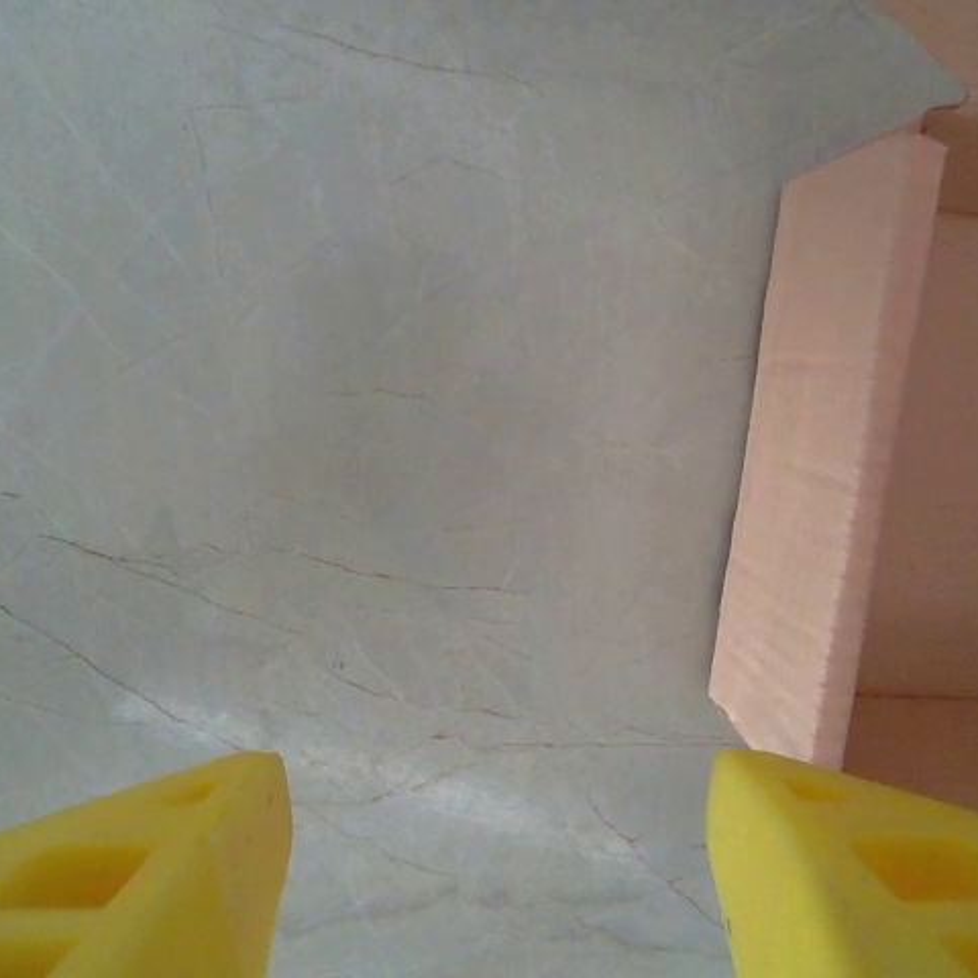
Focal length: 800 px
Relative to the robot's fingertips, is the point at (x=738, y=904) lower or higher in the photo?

The point at (x=738, y=904) is lower in the photo.

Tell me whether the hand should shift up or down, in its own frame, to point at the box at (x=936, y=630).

The gripper should go down.

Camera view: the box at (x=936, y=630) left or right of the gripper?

I'm going with right.

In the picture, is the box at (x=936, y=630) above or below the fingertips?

In the picture, the box at (x=936, y=630) is above the fingertips.

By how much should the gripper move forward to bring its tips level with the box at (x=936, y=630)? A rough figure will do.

That'd be 0.07 m.

